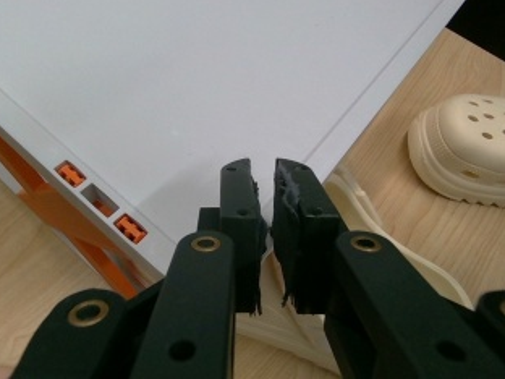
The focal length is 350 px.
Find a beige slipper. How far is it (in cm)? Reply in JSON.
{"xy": [489, 141], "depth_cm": 29.7}
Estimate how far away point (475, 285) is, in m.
0.299
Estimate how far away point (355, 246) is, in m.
0.073
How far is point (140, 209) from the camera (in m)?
0.108
